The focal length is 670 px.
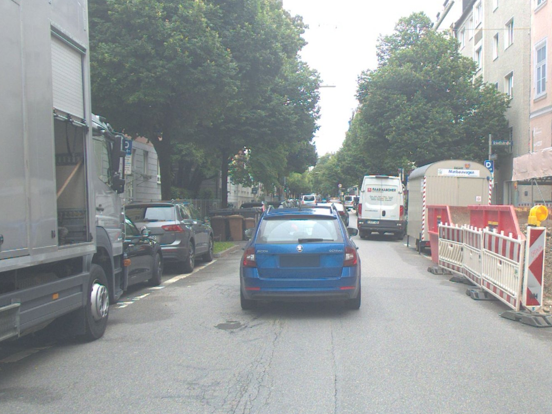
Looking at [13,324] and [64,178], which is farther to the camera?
[64,178]

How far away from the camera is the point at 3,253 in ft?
17.0

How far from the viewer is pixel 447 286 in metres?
12.6

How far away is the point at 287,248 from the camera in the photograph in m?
8.78

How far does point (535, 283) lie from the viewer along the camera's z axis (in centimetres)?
896

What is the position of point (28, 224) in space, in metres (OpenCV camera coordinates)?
(-2.03, 0.14, 5.68)

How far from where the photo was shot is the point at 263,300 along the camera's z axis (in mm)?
8766

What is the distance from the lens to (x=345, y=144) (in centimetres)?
7360

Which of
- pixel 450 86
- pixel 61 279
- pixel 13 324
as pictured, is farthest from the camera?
pixel 450 86

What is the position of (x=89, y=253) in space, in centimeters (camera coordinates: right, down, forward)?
(-191, 45, 705)

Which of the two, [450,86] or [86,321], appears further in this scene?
[450,86]

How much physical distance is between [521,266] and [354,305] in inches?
94.3

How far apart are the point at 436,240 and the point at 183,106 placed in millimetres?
10092

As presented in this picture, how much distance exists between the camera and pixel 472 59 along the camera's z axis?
3763cm

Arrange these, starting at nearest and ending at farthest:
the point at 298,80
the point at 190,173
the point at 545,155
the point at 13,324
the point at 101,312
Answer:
the point at 13,324 < the point at 101,312 < the point at 545,155 < the point at 298,80 < the point at 190,173

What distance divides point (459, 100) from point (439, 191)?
19015 millimetres

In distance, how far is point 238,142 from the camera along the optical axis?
99.0 ft

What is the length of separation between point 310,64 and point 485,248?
73.6ft

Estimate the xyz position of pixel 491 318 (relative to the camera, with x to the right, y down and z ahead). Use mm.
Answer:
(2945, 1456, 9025)

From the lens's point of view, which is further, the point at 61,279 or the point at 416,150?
the point at 416,150

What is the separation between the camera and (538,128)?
1048 inches

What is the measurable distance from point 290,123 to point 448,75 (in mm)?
9039

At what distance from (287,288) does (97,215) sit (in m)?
2.55
